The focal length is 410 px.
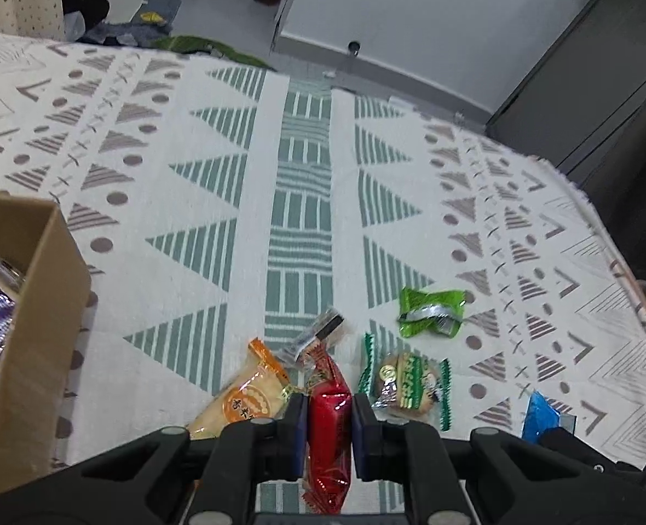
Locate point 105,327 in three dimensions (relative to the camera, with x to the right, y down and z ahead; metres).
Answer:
(-0.151, 0.041, 0.252)

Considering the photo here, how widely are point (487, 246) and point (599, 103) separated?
39.97 inches

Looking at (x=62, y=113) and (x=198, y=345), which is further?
(x=62, y=113)

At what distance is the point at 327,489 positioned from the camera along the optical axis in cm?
11.8

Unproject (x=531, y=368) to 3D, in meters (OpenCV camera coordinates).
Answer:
(0.209, 0.102, 0.360)

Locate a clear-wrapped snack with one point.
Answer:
(321, 332)

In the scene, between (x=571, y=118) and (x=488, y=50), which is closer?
(x=571, y=118)

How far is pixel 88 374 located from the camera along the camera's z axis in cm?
22.9

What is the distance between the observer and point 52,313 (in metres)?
0.180

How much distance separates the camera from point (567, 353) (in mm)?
386

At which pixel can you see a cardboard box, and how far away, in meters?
(33, 323), 0.160 meters

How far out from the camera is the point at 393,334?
32.9 centimetres

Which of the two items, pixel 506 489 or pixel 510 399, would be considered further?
pixel 510 399

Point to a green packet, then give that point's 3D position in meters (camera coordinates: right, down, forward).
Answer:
(430, 313), at (0.088, 0.041, 0.325)

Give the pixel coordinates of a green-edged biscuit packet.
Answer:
[405, 381]

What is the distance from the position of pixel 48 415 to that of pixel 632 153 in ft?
2.624

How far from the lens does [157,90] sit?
390 millimetres

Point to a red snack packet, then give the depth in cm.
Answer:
(328, 433), 12.3 cm

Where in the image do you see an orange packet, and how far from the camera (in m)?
(247, 397), 0.240 m

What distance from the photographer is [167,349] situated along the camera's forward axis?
261mm

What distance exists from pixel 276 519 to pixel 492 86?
169.9 centimetres

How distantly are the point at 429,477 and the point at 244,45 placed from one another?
1511 millimetres

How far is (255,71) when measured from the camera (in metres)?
0.461
